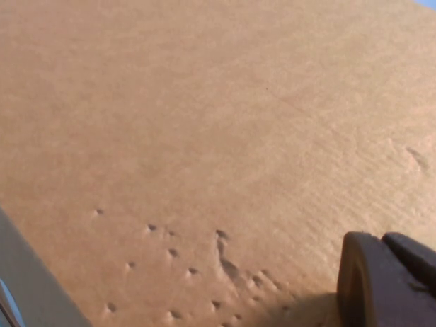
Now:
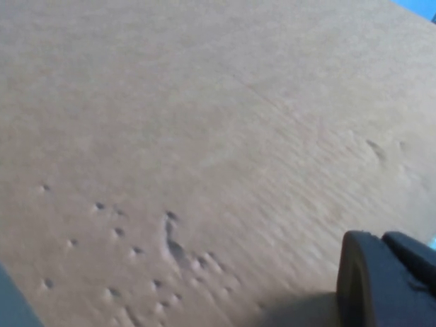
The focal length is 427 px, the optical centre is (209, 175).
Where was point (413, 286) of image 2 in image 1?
on the gripper
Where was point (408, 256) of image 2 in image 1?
on the gripper
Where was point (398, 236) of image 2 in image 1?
on the gripper
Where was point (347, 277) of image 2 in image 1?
on the gripper
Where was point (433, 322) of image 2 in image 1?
on the gripper
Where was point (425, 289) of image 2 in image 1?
on the gripper
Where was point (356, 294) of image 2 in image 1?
on the gripper
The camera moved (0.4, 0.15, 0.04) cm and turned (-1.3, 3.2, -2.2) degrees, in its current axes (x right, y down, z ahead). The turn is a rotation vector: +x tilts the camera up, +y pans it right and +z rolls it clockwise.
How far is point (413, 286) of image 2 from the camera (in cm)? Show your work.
Match in image 1: it moves with the camera, so can't triangulate
Depth by eye ≈ 8.8 cm
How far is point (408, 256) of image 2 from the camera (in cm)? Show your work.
Match in image 1: it moves with the camera, so can't triangulate
Depth by eye ≈ 10.0 cm
